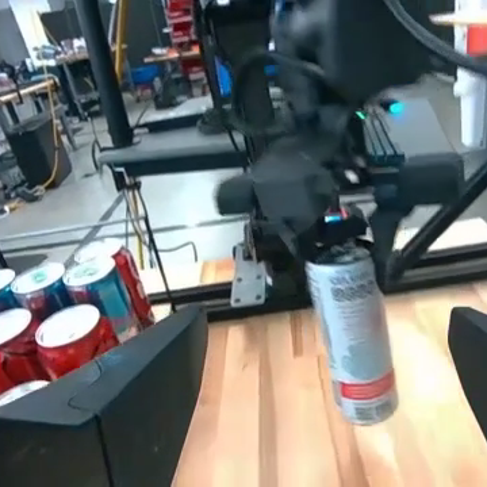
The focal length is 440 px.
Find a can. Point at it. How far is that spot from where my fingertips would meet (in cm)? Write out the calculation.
Where the fingertips would meet: at (329, 324), depth ~ 11.0 cm
Can: at (352, 325), depth ~ 34.2 cm
Ahead = object depth - fingertip depth = 34.2 - 11.0 = 23.2 cm
Right of the fingertips ~ 3.9 cm
Down from the fingertips ~ 4.2 cm
Distance = sqrt(ahead**2 + right**2 + down**2) = sqrt(23.2**2 + 3.9**2 + 4.2**2) = 23.9 cm
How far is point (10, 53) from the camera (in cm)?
489.6
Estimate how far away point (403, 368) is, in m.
0.505
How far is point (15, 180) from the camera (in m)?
4.070
